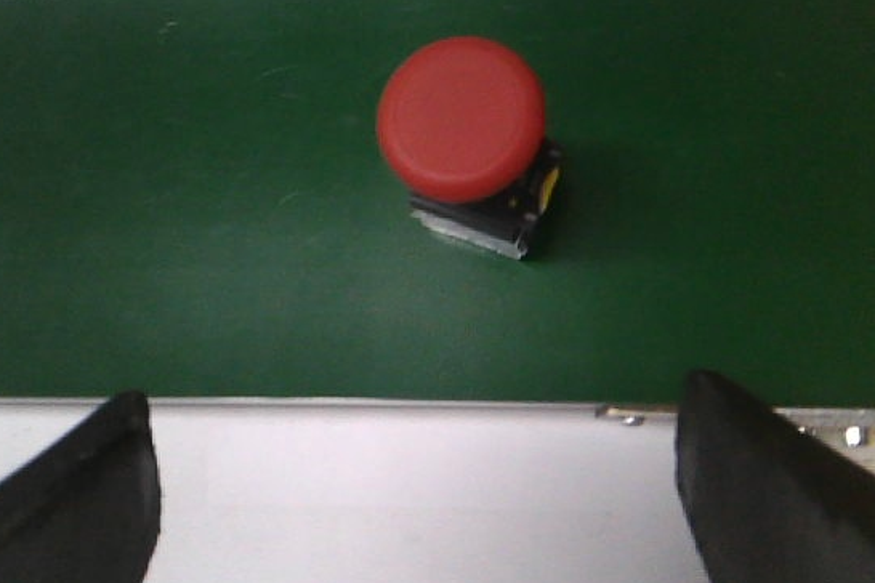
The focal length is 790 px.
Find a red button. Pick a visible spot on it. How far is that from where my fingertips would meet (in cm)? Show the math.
Where the fingertips would meet: at (428, 444), depth ≈ 11.7 cm
Red button: at (462, 109), depth ≈ 17.3 cm
Ahead = object depth - fingertip depth = 17.3 - 11.7 = 5.6 cm
Right of the fingertips ≈ 0.9 cm
Down from the fingertips ≈ -5.8 cm
Straight-line distance = √(ahead² + right² + down²) = √(5.6² + 0.9² + (-5.8)²) = 8.1 cm
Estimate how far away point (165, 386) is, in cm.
25.1
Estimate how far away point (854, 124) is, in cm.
23.1
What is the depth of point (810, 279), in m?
0.223
